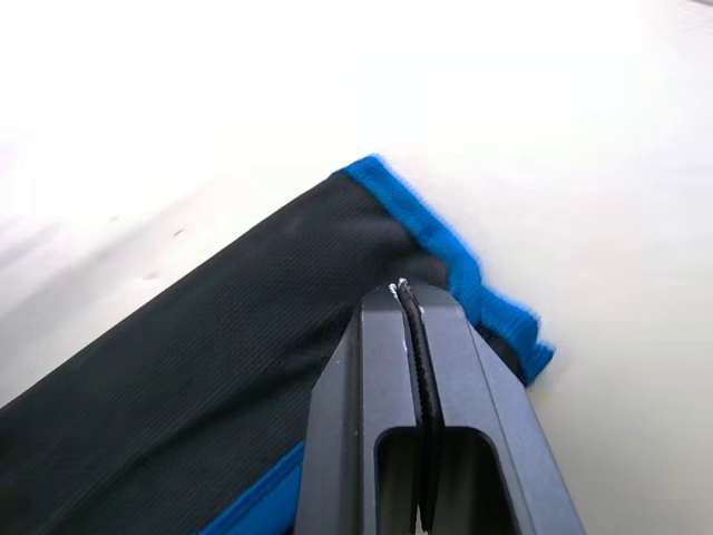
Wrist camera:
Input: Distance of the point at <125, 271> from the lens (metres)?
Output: The distance from the camera to the point at <125, 271> is 0.144 m.
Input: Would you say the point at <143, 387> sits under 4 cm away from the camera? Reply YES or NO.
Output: NO
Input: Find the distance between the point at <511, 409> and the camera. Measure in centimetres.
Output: Looking through the camera, the point at <511, 409> is about 5.6 cm away.
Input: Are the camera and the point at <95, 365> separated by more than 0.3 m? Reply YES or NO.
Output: NO
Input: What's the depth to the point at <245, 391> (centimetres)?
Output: The depth of the point at <245, 391> is 9.3 cm.
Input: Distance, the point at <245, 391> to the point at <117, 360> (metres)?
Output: The point at <245, 391> and the point at <117, 360> are 0.036 m apart.
